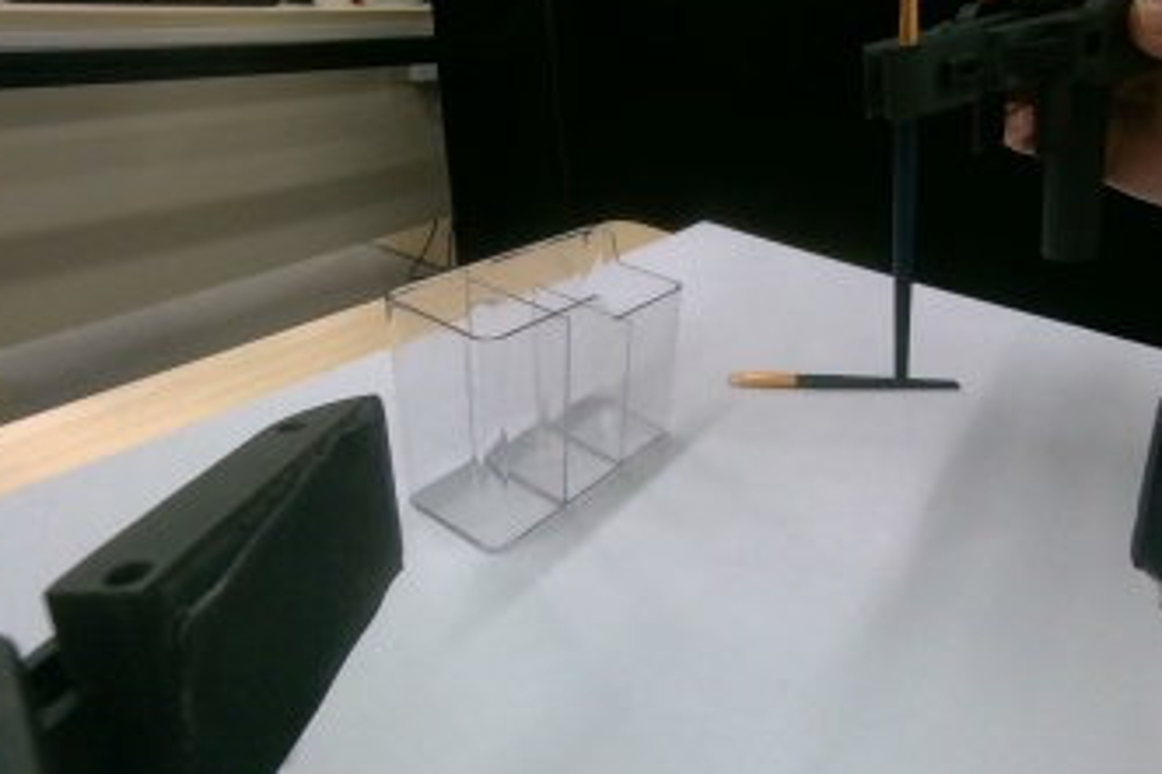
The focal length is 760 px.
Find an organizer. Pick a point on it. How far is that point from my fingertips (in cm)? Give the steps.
Where the fingertips would meet: at (758, 414), depth ≈ 11.2 cm
Organizer: at (537, 330), depth ≈ 28.4 cm
Ahead = object depth - fingertip depth = 28.4 - 11.2 = 17.2 cm
Right of the fingertips ≈ -6.6 cm
Down from the fingertips ≈ -2.1 cm
Distance = √(ahead² + right² + down²) = √(17.2² + (-6.6)² + (-2.1)²) = 18.5 cm
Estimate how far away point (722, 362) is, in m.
0.482
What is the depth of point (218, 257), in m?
1.485
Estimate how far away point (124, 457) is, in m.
0.347
